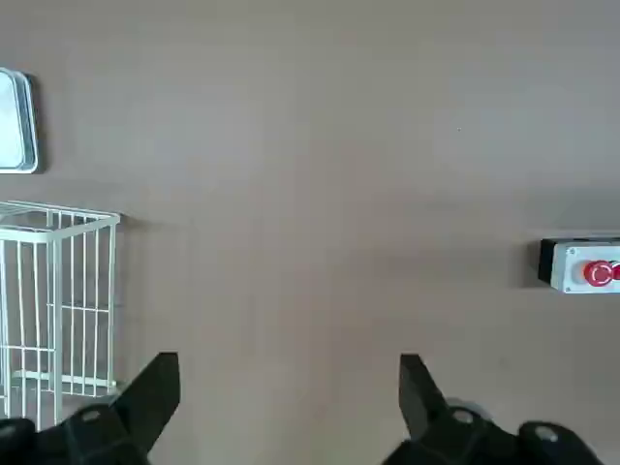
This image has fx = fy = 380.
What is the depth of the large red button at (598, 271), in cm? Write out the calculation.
Actual size ≈ 3.7 cm
Opposite edges: (598, 261), (598, 286)
Size in the image = 286 − 261 = 25 px
Depth = focal length × actual size ÷ size in the image = 380 × 3.7 ÷ 25 = 56.2 cm
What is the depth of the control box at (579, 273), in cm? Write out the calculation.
Actual size ≈ 8.2 cm
Opposite edges: (579, 238), (579, 293)
Size in the image = 293 − 238 = 55 px
Depth = focal length × actual size ÷ size in the image = 380 × 8.2 ÷ 55 = 56.7 cm
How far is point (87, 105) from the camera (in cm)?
56.9
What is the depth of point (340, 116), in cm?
57.2
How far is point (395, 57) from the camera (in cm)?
55.6
